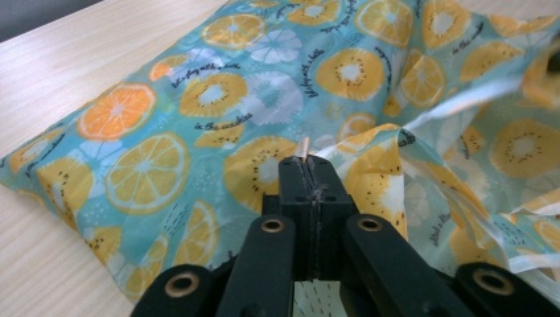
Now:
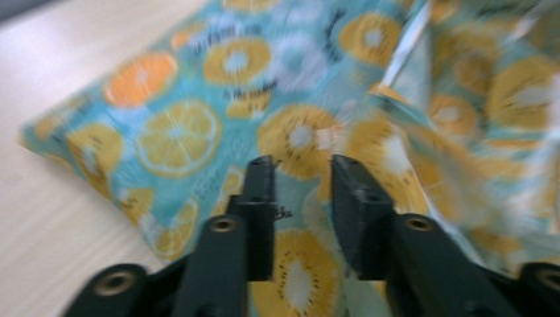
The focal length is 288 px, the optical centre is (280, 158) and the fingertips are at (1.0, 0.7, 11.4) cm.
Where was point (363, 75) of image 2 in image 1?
[341, 108]
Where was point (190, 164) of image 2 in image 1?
[159, 199]
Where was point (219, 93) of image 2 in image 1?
[192, 126]
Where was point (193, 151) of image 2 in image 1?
[161, 185]
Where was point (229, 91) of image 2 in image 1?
[201, 124]
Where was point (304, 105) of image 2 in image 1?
[276, 138]
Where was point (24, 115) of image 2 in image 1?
[0, 147]
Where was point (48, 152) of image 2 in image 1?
[19, 187]
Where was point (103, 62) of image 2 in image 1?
[83, 90]
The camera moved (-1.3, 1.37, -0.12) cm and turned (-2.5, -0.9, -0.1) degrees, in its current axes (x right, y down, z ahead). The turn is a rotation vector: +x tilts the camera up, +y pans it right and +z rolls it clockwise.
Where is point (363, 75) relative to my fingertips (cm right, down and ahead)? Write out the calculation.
In image 1: (341, 108)
Lens distortion: small
Corrected for the turn = (341, 108) rotated by (2.5, 0.9, 0.1) degrees = (346, 95)
Parallax in y = 95 - 75 = 20 px
Pixels from centre = 95 - 158 = -63 px
Depth = (focal length * move down - pixels from centre * move ahead) / parallax = (288 * 1.37 - (-63) * (-0.12)) / 20 = (394.56 - 7.56) / 20 = 387 / 20 = 19.4 cm
Right of the camera = (x - centre x) * depth / focal length = (363 - 280) * 19.4 / 288 = 5.6 cm
Down from the camera = (y - centre y) * depth / focal length = (75 - 158) * 19.4 / 288 = -5.6 cm
From the fingertips = (right, down, depth) - fingertips = (5.6, -5.6, 19.4) - (1.0, 0.7, 11.4) = (4.6, -6.3, 8.0) cm
Would the fingertips close on that exact spot? no
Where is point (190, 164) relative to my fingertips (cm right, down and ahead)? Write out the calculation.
In image 1: (159, 199)
Lens distortion: small
Corrected for the turn = (159, 199) rotated by (2.5, 0.9, 0.1) degrees = (165, 186)
Parallax in x = 165 - 190 = -25 px
Pixels from centre = 165 - 280 = -115 px
Depth = (focal length * move right - pixels from centre * move ahead) / parallax = (288 * (-1.3) - (-115) * (-0.12)) / (-25) = (-374.4 - 13.8) / (-25) = -388.2 / (-25) = 15.5 cm
Right of the camera = (x - centre x) * depth / focal length = (190 - 280) * 15.5 / 288 = -4.8 cm
Down from the camera = (y - centre y) * depth / focal length = (164 - 158) * 15.5 / 288 = 0.3 cm
From the fingertips = (right, down, depth) - fingertips = (-4.8, 0.3, 15.5) - (1.0, 0.7, 11.4) = (-5.8, -0.4, 4.1) cm
Would the fingertips close on that exact spot? no
